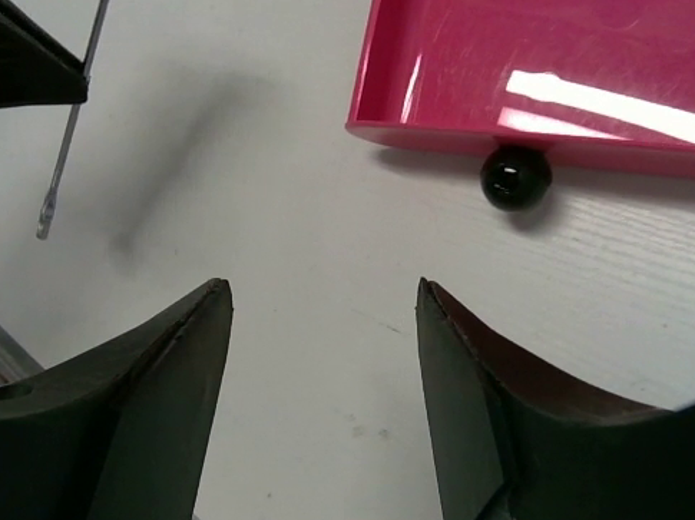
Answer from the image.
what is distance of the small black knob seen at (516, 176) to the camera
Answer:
Looks like 23.7 cm.
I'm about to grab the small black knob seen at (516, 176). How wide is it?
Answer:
That'd be about 2.8 cm.
